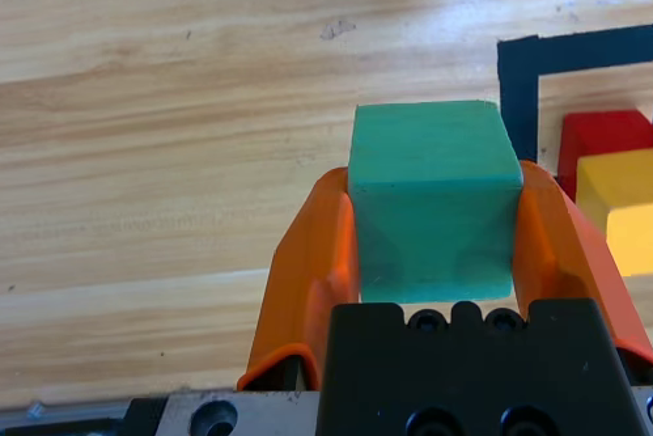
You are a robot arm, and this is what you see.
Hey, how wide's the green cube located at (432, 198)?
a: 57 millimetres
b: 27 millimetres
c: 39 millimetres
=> c
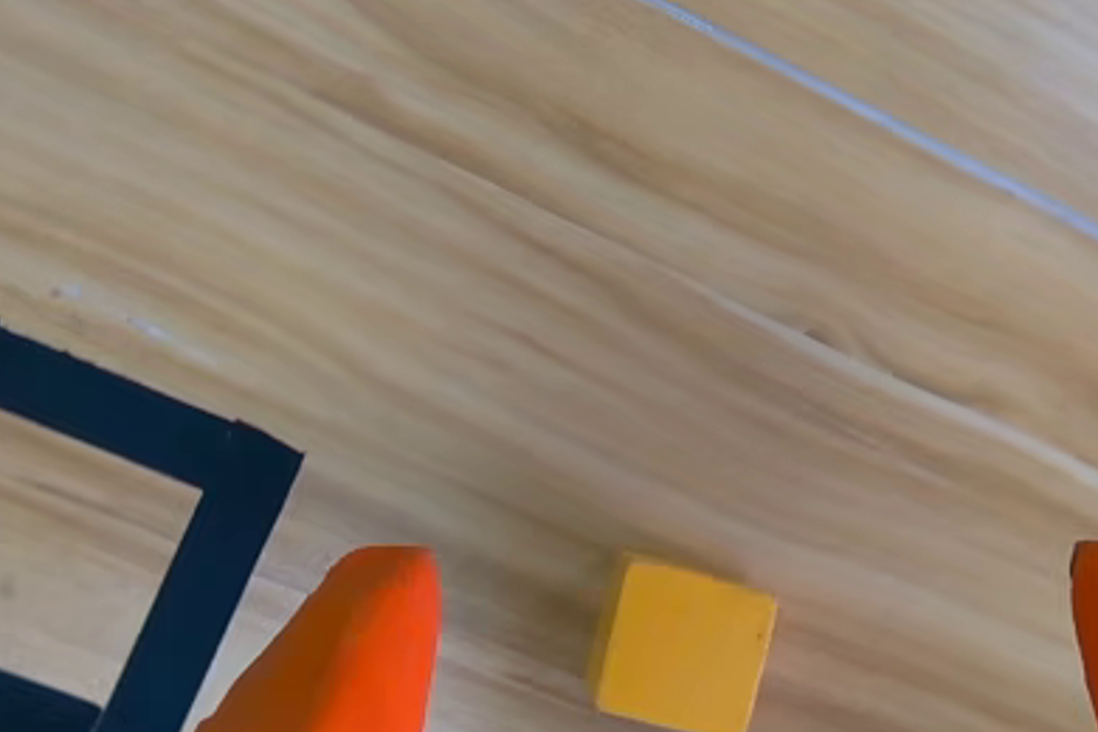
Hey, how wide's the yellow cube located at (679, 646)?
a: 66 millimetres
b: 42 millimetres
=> b
